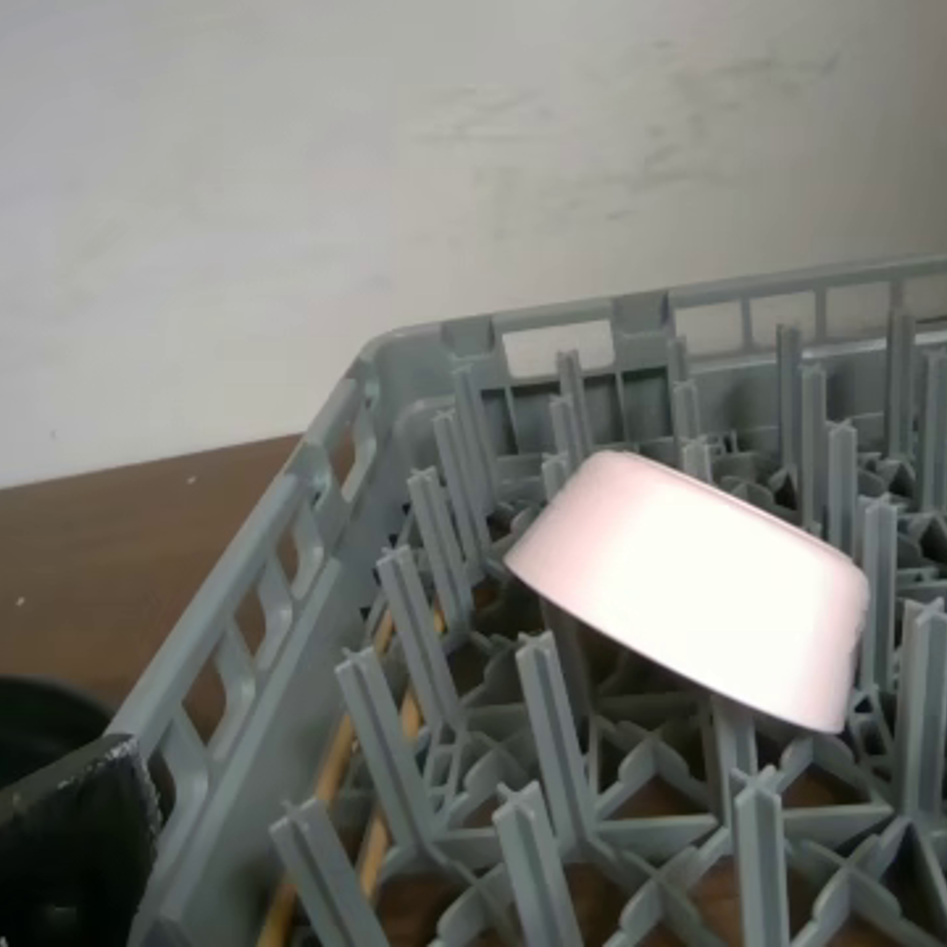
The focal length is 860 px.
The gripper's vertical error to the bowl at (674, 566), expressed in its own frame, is 53 mm down.
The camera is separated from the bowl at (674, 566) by 240 mm.
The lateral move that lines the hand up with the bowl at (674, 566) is 33 mm to the right.
